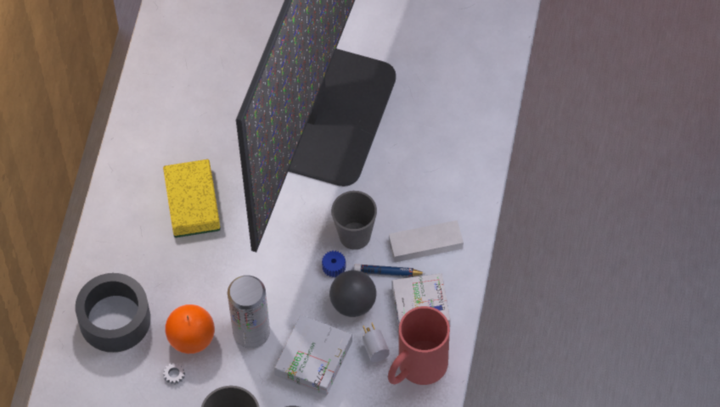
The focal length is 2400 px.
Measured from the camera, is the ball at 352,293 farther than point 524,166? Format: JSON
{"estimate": false}
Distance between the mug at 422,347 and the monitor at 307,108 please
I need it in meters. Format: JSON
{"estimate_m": 0.38}
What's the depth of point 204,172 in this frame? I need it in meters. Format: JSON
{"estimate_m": 3.49}
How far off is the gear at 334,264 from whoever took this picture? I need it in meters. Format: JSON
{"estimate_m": 3.43}
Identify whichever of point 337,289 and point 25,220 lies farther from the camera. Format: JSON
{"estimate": "point 25,220"}
